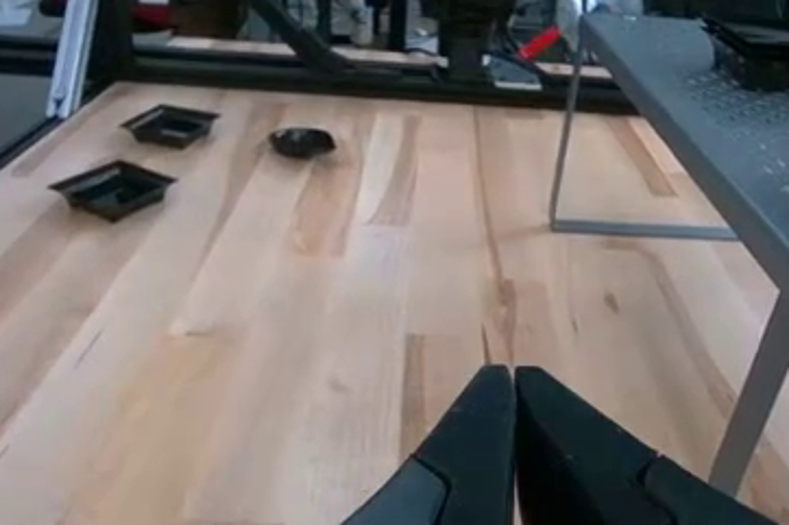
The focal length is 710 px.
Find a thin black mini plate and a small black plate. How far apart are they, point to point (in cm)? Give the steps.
Thin black mini plate: at (171, 125), depth ≈ 61.7 cm
Small black plate: at (118, 188), depth ≈ 50.7 cm
Difference in the image plane ≈ 7.1 cm
Depth difference = 61.7 - 50.7 = 11.0 cm
Straight-line distance = √(difference in the image plane² + depth difference²) = √(7.1² + 11.0²) = 13.1 cm
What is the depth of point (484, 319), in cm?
42.2
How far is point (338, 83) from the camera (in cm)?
74.8
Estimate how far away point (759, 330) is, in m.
0.434
